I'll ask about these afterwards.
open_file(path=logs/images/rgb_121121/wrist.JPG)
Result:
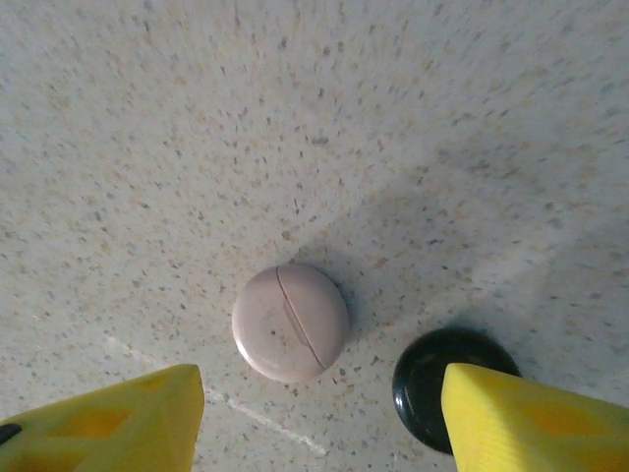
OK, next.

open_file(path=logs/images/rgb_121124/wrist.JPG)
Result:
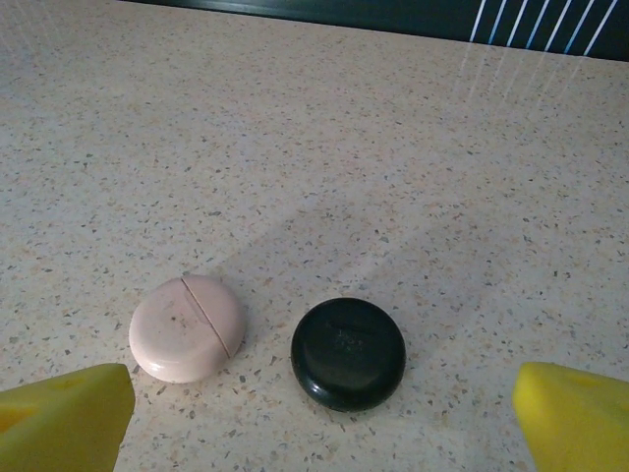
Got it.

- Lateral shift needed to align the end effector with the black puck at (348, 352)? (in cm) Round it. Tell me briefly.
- 1 cm to the right, roughly.
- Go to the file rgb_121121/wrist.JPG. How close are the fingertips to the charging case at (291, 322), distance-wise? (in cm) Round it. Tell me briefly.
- That's about 6 cm.
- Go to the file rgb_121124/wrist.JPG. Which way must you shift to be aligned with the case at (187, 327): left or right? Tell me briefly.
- Should be left.
